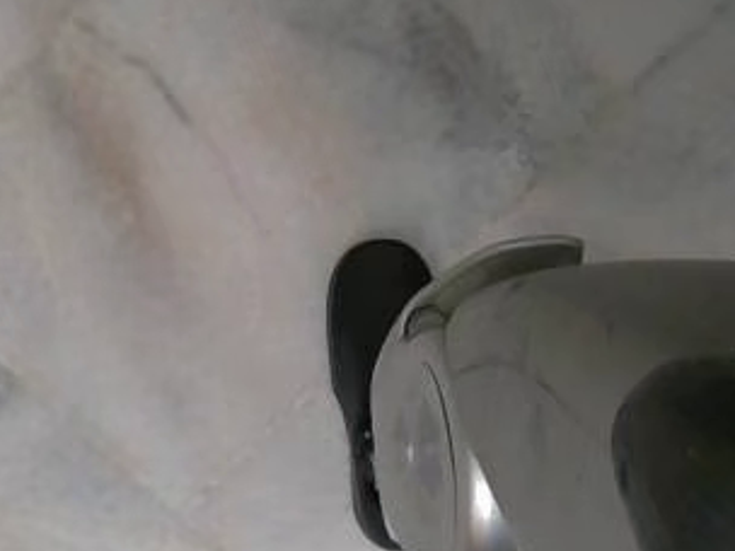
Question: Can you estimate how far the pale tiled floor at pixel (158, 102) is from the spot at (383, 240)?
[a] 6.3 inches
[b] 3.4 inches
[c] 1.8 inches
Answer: a

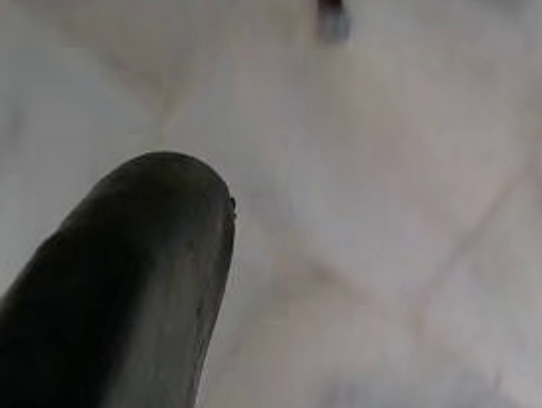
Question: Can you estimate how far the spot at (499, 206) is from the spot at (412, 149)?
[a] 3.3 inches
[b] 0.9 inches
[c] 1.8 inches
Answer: a

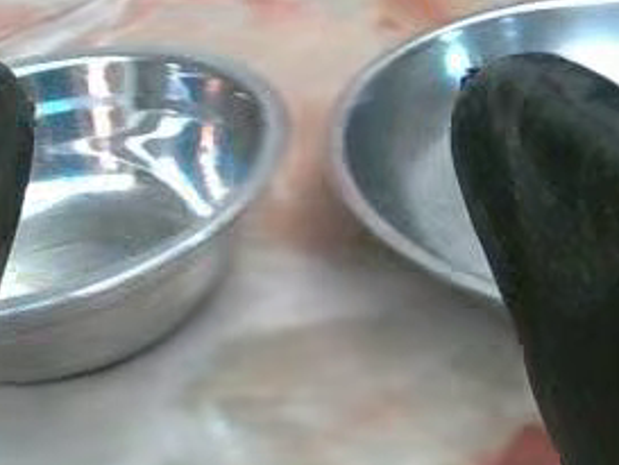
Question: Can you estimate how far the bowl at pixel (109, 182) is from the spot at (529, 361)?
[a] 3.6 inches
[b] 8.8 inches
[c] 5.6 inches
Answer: b

